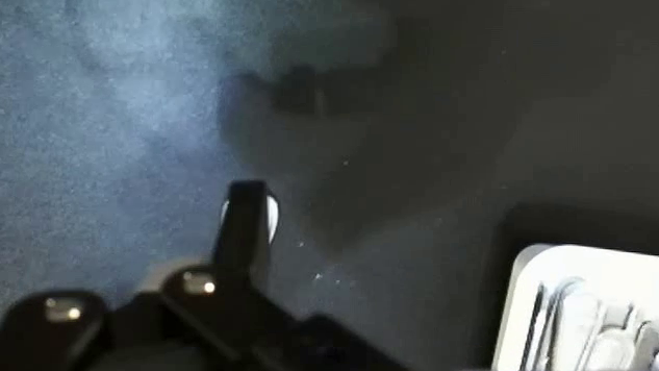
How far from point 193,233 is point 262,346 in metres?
0.23

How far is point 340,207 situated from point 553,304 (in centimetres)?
9.5

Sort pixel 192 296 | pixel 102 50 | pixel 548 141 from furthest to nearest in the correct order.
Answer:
1. pixel 548 141
2. pixel 102 50
3. pixel 192 296

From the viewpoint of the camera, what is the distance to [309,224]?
0.32m

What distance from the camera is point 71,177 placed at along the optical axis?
0.30 m

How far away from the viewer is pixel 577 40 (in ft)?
1.01

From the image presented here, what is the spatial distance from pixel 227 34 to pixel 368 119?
65mm

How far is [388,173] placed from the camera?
1.031 feet

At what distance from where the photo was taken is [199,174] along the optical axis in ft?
1.01

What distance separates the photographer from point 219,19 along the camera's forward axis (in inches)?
11.60

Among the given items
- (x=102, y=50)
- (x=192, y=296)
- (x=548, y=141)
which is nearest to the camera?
(x=192, y=296)

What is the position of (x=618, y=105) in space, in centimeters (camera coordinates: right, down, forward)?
(12.0, -3.3, 31.5)

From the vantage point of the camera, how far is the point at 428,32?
30.2 centimetres

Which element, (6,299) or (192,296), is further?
(6,299)

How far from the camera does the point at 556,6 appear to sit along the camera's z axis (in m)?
0.30

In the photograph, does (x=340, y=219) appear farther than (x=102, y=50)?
Yes

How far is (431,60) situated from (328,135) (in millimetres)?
51

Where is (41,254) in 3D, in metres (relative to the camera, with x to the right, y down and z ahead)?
(-0.116, 0.028, 0.311)

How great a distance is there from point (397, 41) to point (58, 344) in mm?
224

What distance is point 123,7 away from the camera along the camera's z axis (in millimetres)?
291

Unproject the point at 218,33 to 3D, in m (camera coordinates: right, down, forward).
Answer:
(-0.043, -0.059, 0.296)

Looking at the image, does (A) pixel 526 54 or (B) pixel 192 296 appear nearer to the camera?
(B) pixel 192 296

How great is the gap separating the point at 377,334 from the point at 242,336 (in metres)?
0.24
